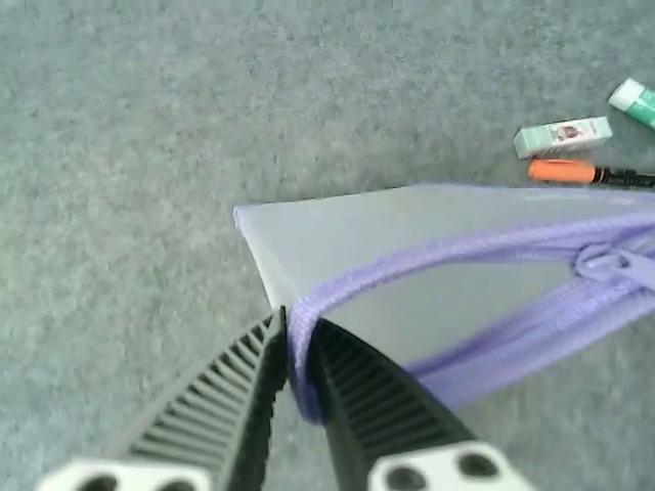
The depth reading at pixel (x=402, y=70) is 0.347 m.
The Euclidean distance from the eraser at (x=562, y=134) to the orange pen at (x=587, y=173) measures 0.031 m.
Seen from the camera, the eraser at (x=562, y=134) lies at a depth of 0.314 m.
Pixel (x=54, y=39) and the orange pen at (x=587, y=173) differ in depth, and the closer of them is the orange pen at (x=587, y=173).
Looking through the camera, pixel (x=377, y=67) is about 0.349 m away.
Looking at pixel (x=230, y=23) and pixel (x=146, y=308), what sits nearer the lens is pixel (x=146, y=308).
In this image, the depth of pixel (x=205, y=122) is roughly 0.340 m.
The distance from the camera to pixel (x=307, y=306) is 0.119 m.
